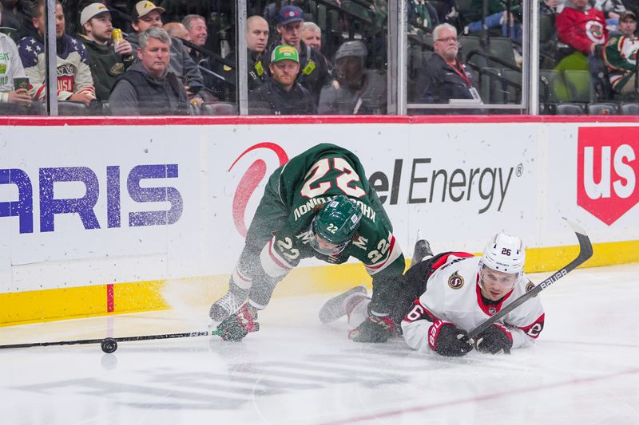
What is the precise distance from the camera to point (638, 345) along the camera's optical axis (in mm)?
9891

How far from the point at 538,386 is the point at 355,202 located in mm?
1230

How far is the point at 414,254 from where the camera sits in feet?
37.3

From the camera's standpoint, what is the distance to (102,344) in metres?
9.33

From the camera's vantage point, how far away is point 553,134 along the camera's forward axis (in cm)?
1462

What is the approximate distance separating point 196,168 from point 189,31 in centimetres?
87

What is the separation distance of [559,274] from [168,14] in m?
3.59

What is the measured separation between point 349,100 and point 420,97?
674 mm

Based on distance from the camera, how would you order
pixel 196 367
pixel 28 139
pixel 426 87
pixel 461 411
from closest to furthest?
pixel 461 411 < pixel 196 367 < pixel 28 139 < pixel 426 87

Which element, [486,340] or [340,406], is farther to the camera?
[486,340]

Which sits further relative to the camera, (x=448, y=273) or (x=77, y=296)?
(x=77, y=296)

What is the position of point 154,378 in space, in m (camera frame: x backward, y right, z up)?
(-8.48, -0.73, -0.74)

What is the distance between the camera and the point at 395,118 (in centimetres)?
1325

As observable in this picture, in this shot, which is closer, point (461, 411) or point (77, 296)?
point (461, 411)

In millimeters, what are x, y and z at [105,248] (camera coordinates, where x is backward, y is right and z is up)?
(-11242, -1264, -212)

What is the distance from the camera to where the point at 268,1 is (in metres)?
12.5

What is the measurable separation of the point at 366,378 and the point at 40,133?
10.2ft

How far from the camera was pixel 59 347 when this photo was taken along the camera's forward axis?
380 inches

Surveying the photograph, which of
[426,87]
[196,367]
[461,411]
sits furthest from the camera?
[426,87]

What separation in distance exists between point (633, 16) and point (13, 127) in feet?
23.1

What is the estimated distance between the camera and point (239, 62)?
40.7ft

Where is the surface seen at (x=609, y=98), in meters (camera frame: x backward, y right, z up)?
(-15.62, 2.38, 0.94)

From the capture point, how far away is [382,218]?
32.2ft
